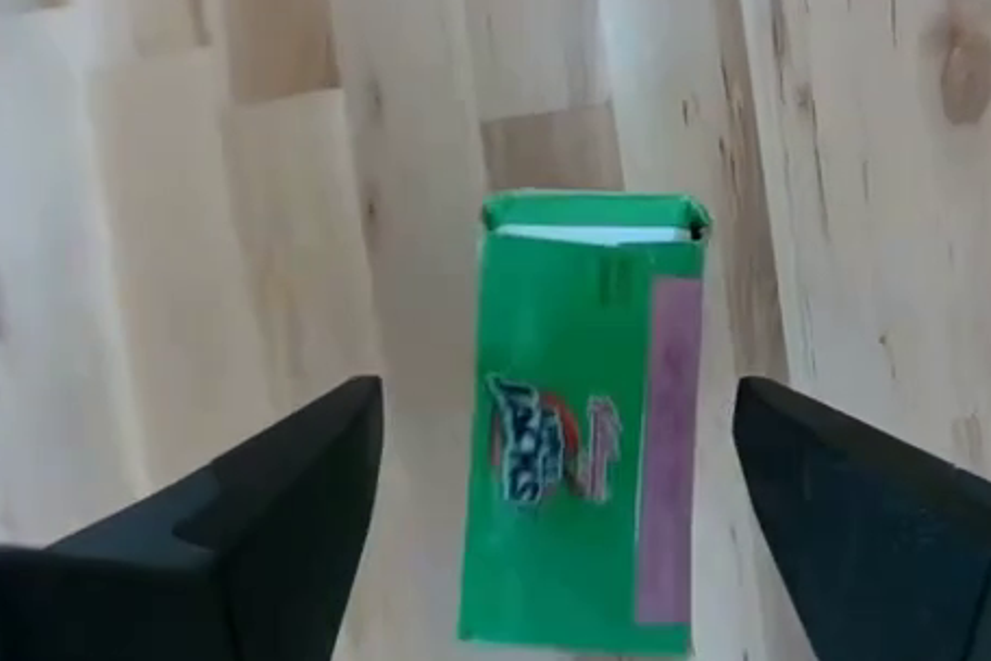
**Question:** Estimate the distance from the fingertips to the upright green cereal box at (583, 420).
**Answer:** 0.3 cm

